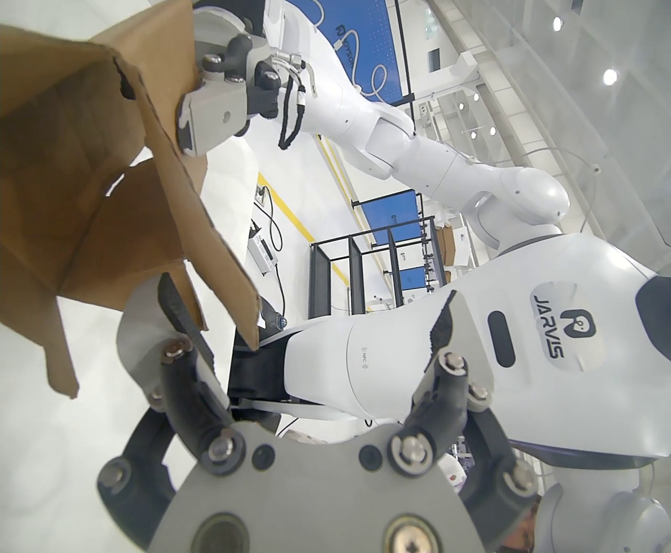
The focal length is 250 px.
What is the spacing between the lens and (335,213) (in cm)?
320.9

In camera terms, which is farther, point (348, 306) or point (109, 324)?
point (348, 306)

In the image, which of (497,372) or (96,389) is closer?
(96,389)

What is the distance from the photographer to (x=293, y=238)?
2083mm

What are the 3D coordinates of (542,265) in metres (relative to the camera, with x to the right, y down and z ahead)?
(0.276, -0.019, 0.301)

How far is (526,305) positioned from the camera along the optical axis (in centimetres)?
28.9

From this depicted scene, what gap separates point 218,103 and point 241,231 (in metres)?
0.426

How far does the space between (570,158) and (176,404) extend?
16.027 feet

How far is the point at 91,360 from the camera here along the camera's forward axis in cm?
23.5

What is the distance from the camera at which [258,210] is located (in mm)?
1666

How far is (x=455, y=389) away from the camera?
0.075 m

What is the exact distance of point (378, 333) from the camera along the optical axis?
473 millimetres

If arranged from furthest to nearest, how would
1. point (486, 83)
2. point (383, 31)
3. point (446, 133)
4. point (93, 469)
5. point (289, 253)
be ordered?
1. point (446, 133)
2. point (486, 83)
3. point (383, 31)
4. point (289, 253)
5. point (93, 469)

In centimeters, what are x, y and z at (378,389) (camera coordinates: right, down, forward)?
(10.2, 19.4, 44.3)

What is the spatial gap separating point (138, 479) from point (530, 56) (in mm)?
5454

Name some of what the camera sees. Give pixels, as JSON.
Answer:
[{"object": "hollow carton", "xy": [79, 184]}]

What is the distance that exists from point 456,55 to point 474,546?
610.7 cm

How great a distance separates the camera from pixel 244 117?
123 mm
